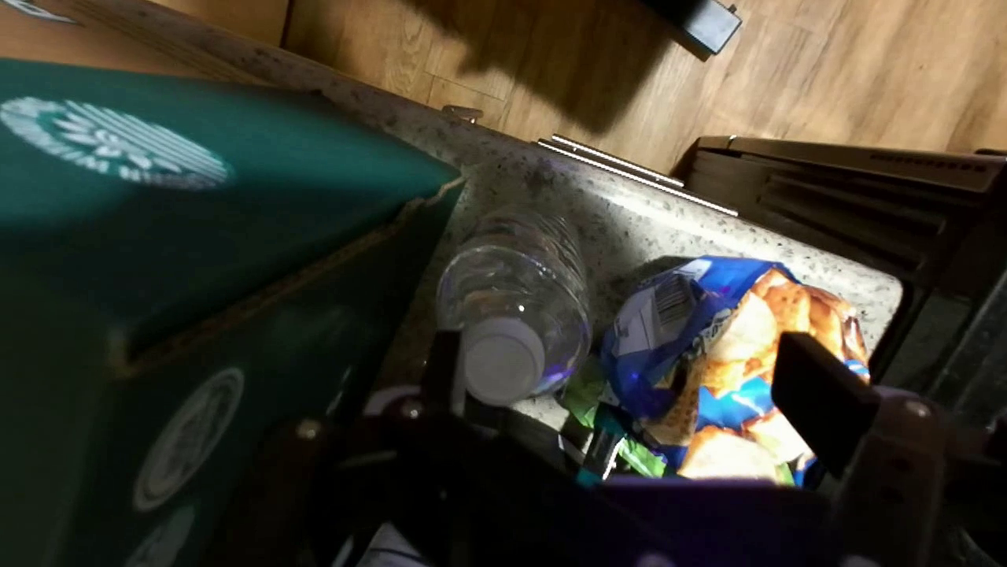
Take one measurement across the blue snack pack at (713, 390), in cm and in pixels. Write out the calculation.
Physical span ≈ 12.1 cm
Edge pixels: (668, 463), (789, 272)
Span in pixels = √((789 − 668)² + (463 − 272)²) = 226 px
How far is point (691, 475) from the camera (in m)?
0.27
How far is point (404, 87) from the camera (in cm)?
117.3
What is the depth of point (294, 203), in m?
0.17
